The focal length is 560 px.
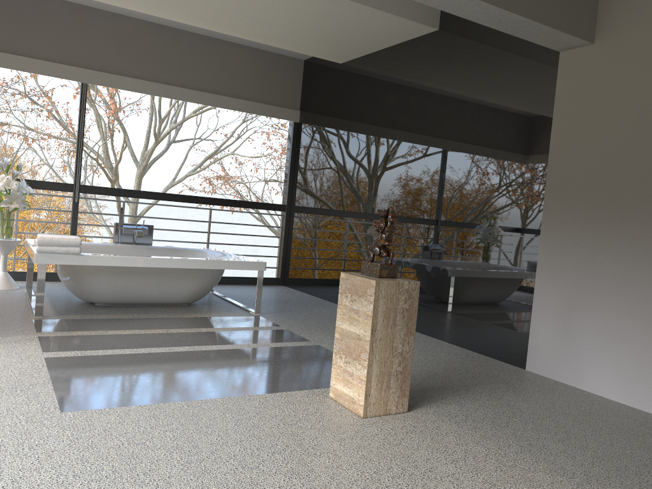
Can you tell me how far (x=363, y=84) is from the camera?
6193 millimetres

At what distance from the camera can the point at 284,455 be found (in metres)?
2.32

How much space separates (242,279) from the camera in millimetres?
7280

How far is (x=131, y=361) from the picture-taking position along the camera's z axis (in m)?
3.45

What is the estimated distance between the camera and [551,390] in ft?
12.0

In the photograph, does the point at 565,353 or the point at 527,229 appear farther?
the point at 527,229

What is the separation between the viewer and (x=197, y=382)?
3161 mm

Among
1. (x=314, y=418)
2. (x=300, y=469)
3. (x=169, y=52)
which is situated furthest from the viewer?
(x=169, y=52)

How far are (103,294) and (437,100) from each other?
3.44 metres

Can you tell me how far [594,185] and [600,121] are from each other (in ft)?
1.40

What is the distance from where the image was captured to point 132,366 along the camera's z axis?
11.0 ft

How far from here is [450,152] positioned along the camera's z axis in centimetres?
496

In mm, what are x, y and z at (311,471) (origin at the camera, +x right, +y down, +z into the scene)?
(-56, 905, 2197)

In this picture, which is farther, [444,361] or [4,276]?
[4,276]

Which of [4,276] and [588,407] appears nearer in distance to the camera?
[588,407]

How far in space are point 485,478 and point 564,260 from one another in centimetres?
209

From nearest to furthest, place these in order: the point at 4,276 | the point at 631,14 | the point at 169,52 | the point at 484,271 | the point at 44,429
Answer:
the point at 44,429, the point at 631,14, the point at 484,271, the point at 4,276, the point at 169,52

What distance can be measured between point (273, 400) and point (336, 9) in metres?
3.46

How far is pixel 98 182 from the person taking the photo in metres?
7.81

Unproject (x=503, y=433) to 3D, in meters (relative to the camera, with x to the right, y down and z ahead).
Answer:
(0.88, 0.97, 2.79)

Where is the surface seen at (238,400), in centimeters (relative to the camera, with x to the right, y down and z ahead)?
(-45, 84, 292)

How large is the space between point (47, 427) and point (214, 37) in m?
5.48

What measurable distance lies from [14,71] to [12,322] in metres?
4.78
